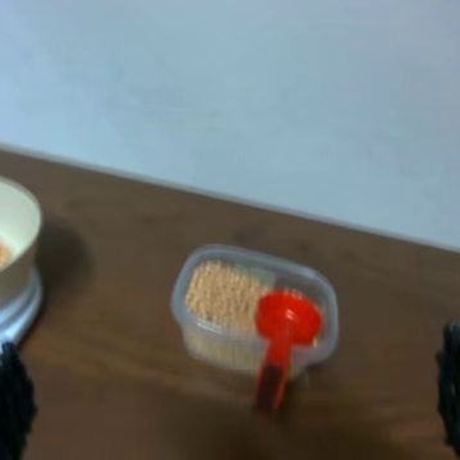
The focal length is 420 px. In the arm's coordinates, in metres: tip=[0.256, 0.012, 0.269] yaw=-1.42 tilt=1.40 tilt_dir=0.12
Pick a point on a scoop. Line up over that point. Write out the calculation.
Scoop: pixel (290, 317)
Going straight down, the gripper lands: below the picture
Gap right in the picture ≈ 0.105 m
Gap up in the picture ≈ 0.231 m
Picture right, in the arm's axes = (cos(yaw), sin(yaw)) = (cos(-1.42), sin(-1.42)) = (0.150, -0.989)
Picture up, in the arm's axes = (-sin(yaw), cos(yaw)) = (0.989, 0.150)
Move = gap right * picture right + gap up * picture up = 0.105 * (0.150, -0.989) + 0.231 * (0.989, 0.150) = (0.244, -0.069) m
New position = tip + move = (0.256, 0.012) + (0.244, -0.069) = (0.500, -0.057) m
Length of the move = sqrt(0.244^2 + (-0.069)^2) = 0.254 m
Lined up before moving (within 0.02 m)? 0.254 >= 0.02, so no
